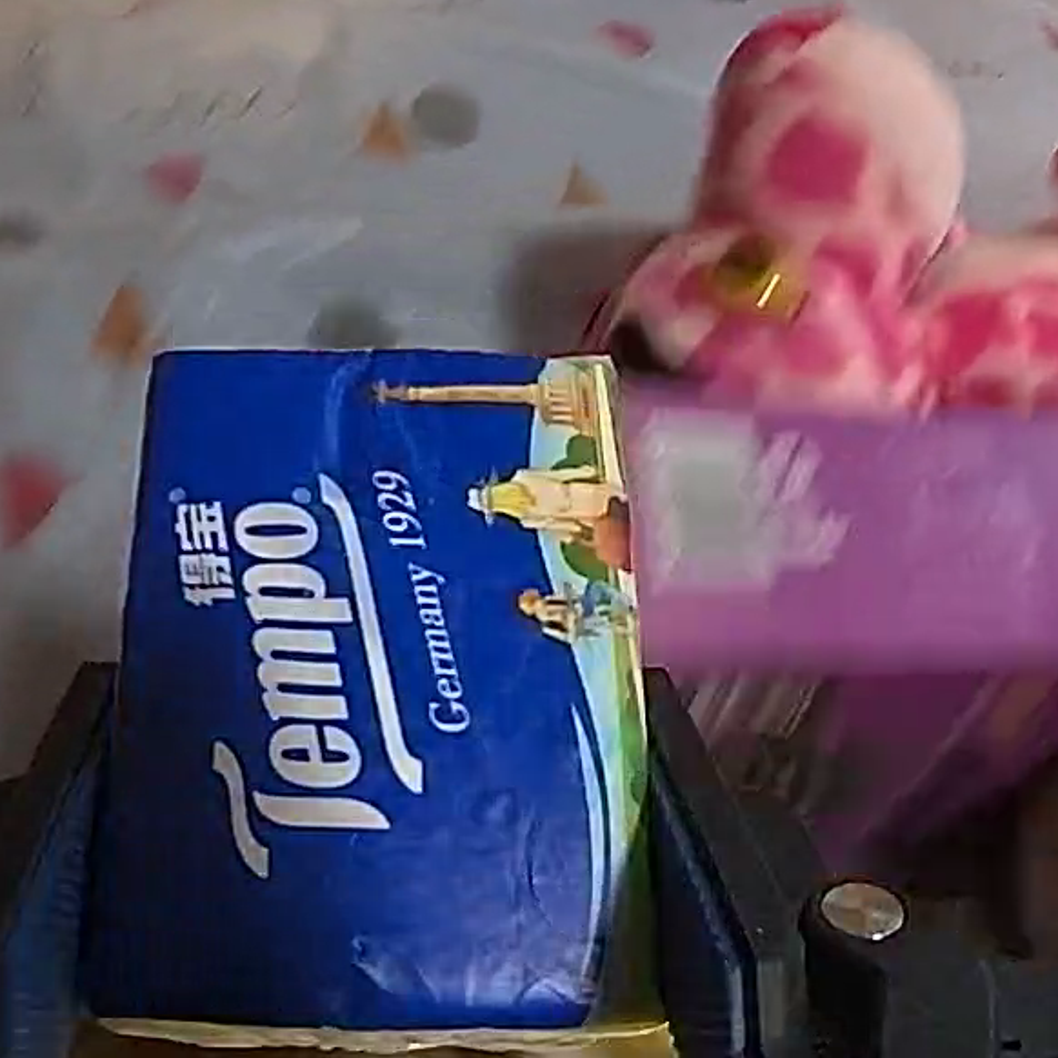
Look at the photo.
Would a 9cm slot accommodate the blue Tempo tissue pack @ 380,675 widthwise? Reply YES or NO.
YES
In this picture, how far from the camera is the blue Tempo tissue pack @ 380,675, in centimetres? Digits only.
10.3
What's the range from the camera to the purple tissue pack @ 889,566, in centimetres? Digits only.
17.9
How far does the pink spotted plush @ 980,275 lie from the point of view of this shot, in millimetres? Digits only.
280
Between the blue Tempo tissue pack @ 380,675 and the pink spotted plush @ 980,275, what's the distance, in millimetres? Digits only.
254
